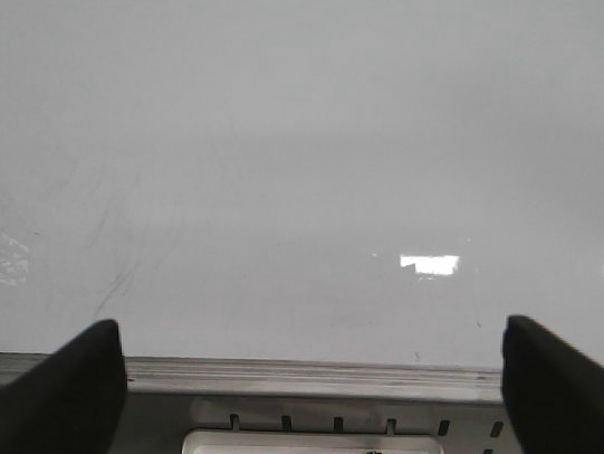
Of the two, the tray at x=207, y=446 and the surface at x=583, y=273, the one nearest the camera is the surface at x=583, y=273.
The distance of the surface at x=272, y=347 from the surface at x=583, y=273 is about 0.176 m.
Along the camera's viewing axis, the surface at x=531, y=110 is 0.296 m out.
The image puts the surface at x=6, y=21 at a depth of 0.315 m.
